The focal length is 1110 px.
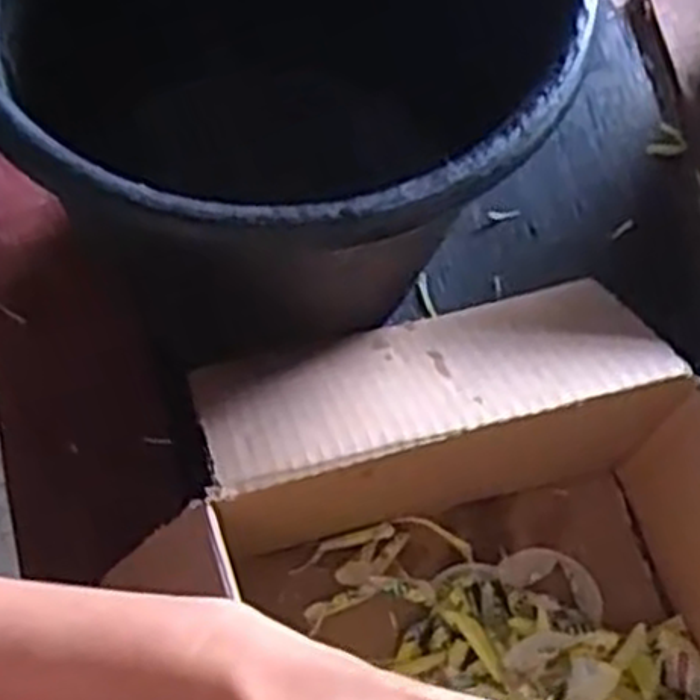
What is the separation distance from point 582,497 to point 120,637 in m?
0.379

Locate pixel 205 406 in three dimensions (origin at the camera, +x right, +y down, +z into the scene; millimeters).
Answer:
(-75, 30, 577)

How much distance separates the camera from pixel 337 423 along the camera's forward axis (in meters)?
0.532

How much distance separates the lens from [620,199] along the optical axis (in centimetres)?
73.3

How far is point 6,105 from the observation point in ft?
1.543

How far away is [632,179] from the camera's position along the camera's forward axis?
740 millimetres

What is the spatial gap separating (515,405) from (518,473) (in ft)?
0.314

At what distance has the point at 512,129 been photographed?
0.479 meters

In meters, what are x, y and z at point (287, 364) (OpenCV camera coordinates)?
(-0.034, 0.009, 0.592)

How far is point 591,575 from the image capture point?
61.6cm

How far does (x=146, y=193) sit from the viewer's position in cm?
45.5

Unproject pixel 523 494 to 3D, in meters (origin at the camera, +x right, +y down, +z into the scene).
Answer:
(0.098, 0.083, 0.632)

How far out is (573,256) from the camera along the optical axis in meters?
0.717

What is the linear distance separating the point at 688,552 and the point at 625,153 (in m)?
0.260

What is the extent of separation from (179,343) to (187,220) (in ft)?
0.565

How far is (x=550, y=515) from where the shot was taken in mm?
630
